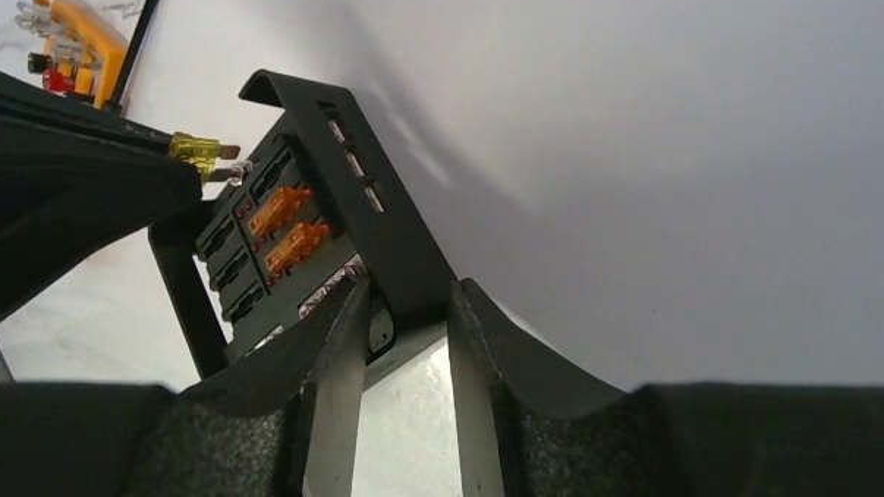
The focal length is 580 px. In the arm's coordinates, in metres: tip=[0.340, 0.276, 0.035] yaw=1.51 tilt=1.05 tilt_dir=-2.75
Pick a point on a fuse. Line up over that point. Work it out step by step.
Fuse: pixel (305, 236)
Where the gripper would land: (397, 289)
Offset right in the picture ≈ -0.022 m
Offset up in the picture ≈ 0.014 m
Picture right, in the arm's axes = (cos(yaw), sin(yaw)) = (cos(1.51), sin(1.51)) = (0.061, 0.998)
Picture up, in the arm's axes = (-sin(yaw), cos(yaw)) = (-0.998, 0.061)
Move = offset right × picture right + offset up × picture up = -0.022 × (0.061, 0.998) + 0.014 × (-0.998, 0.061) = (-0.015, -0.021) m
New position = tip + move = (0.340, 0.276) + (-0.015, -0.021) = (0.325, 0.255) m
Distance to move = √((-0.015)² + (-0.021)²) = 0.026 m
Lined up before moving (within 0.02 m)? 0.026 ≥ 0.02, so no
